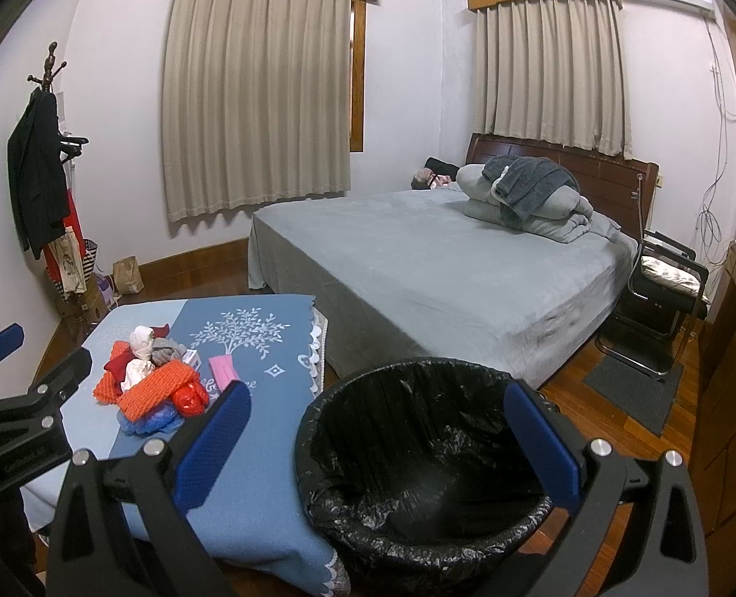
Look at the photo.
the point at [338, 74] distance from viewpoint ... 2041 mm
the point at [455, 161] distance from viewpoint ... 2884 mm
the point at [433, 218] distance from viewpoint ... 1617 mm
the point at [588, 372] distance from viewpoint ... 1112 mm
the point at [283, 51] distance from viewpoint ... 1721 mm
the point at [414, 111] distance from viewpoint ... 2666 mm
